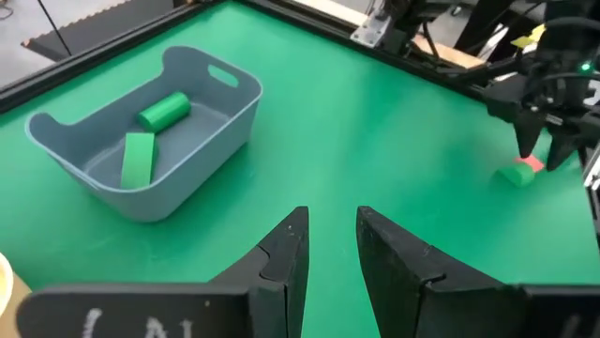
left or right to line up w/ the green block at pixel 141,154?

left

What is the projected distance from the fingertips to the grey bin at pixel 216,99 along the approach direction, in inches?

about 12.7 inches

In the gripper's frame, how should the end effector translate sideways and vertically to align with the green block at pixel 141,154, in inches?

7.6 inches to the left, then 1.7 inches down

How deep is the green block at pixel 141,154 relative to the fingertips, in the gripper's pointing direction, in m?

about 0.230 metres

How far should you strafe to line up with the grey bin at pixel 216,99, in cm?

12.9 centimetres to the left

